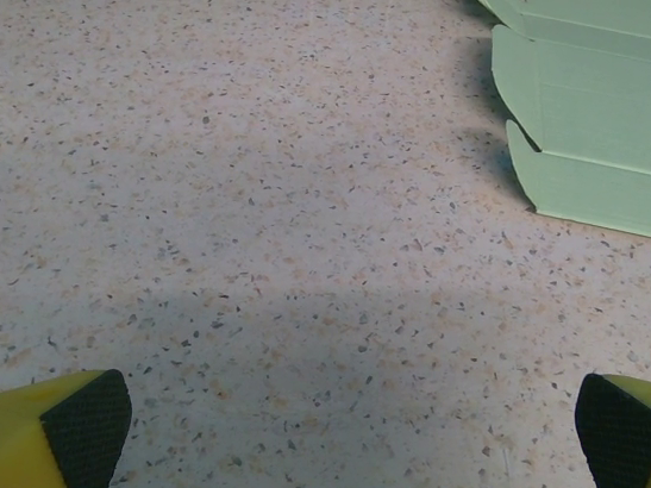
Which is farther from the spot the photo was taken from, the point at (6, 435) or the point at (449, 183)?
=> point at (449, 183)
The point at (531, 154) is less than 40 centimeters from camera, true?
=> yep
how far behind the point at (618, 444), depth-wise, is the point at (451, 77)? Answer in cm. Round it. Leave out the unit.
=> 18
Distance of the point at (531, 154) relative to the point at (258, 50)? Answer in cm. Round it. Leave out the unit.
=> 16
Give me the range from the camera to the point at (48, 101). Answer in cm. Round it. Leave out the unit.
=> 23
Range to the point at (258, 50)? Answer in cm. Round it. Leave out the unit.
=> 26
